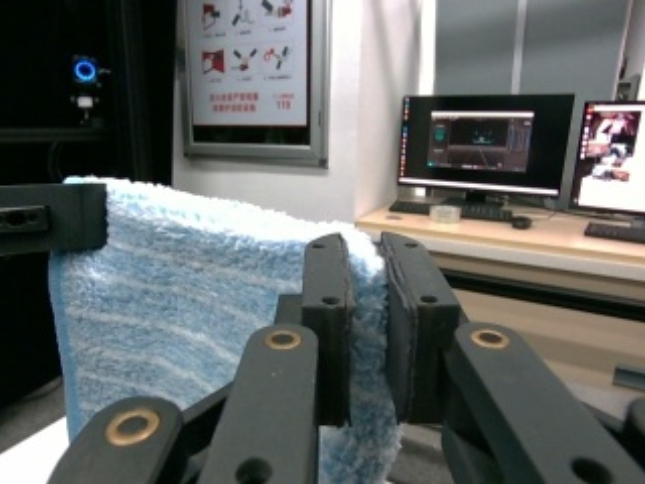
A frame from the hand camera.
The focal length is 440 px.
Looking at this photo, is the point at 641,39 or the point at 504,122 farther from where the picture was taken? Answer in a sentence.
I'd go with the point at 641,39.
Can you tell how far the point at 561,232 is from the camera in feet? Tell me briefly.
Estimated at 4.5 ft.
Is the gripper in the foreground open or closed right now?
Closed, pinching the fabric
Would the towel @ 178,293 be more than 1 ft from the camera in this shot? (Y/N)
N
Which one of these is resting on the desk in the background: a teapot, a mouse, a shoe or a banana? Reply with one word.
Mouse
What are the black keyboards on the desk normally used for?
They are used for typing text and commands into a computer.
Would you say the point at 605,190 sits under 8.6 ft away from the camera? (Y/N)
Y
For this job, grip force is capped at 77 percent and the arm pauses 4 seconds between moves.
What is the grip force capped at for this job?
77 percent
